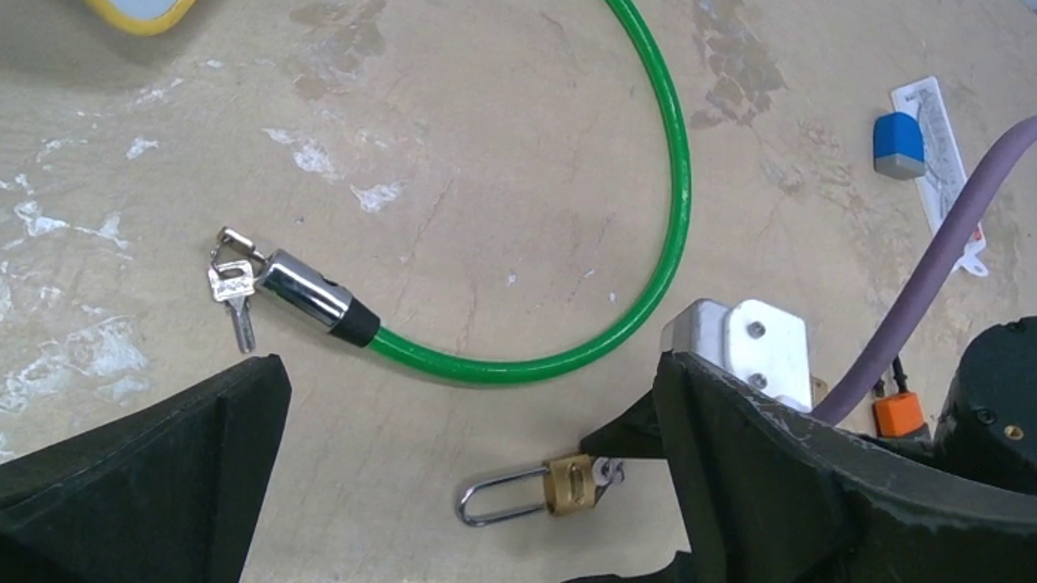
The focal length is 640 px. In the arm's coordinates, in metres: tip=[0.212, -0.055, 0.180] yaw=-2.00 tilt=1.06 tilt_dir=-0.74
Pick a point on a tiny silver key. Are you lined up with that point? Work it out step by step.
Tiny silver key: pixel (231, 278)
Where the gripper would land if lowered straight down: (306, 360)
Offset right in the image ≈ -0.035 m
Offset up in the image ≈ 0.036 m
Image right, in the arm's axes = (cos(yaw), sin(yaw)) = (cos(-2.00), sin(-2.00)) = (-0.416, -0.909)
Image up, in the arm's axes = (-sin(yaw), cos(yaw)) = (0.909, -0.416)
Move = offset right * image right + offset up * image up = -0.035 * (-0.416, -0.909) + 0.036 * (0.909, -0.416) = (0.047, 0.017) m
Target = tip + move = (0.212, -0.055) + (0.047, 0.017) = (0.259, -0.038) m
Length of the move = sqrt(0.047^2 + 0.017^2) = 0.050 m
Lined up (within 0.02 m)? 0.050 >= 0.02, so no
